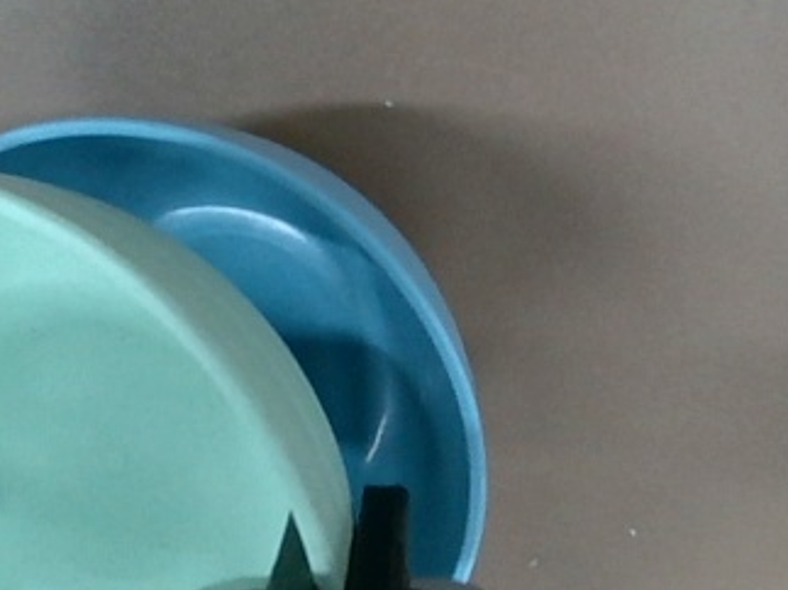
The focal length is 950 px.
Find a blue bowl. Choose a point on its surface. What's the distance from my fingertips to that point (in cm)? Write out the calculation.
Where the fingertips would meet: pixel (351, 537), depth ≈ 16.4 cm
Blue bowl: pixel (359, 313), depth ≈ 21.0 cm
Forward = object depth − fingertip depth = 21.0 − 16.4 = 4.6 cm
Right of the fingertips ≈ -0.1 cm
Down from the fingertips ≈ -3.3 cm
Distance = √(forward² + right² + down²) = √(4.6² + (-0.1)² + (-3.3)²) = 5.7 cm
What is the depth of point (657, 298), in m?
0.210
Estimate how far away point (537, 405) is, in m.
0.223
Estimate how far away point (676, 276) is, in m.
0.208
